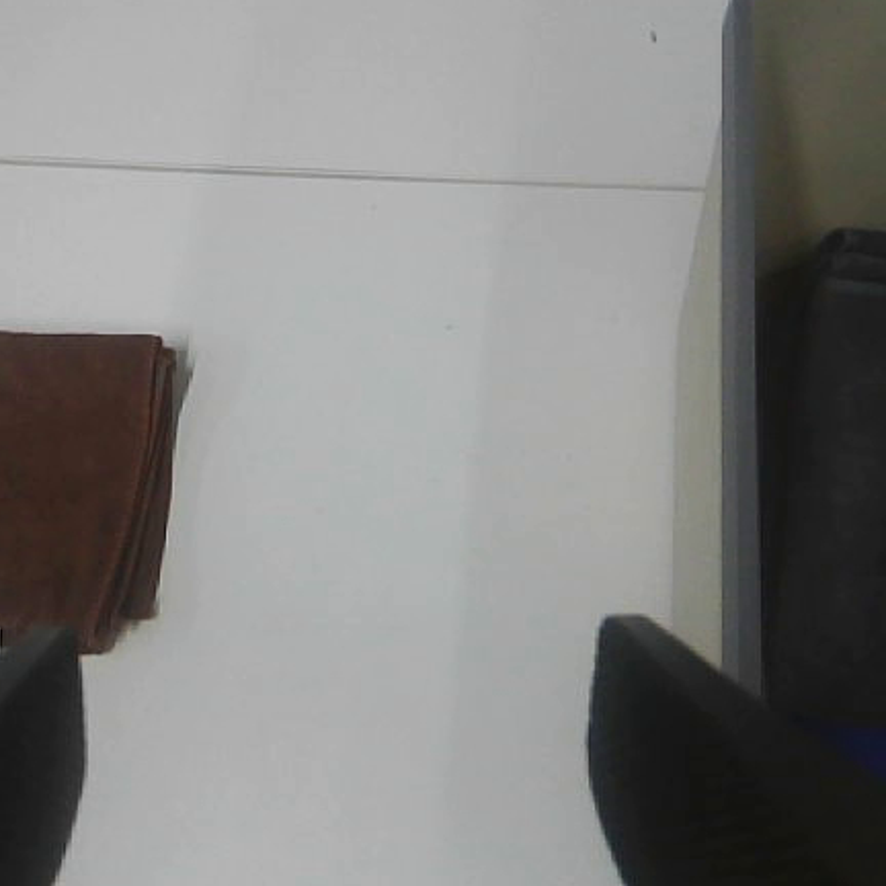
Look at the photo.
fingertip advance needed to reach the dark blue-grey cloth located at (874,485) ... 26 cm
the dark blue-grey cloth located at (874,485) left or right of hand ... Right
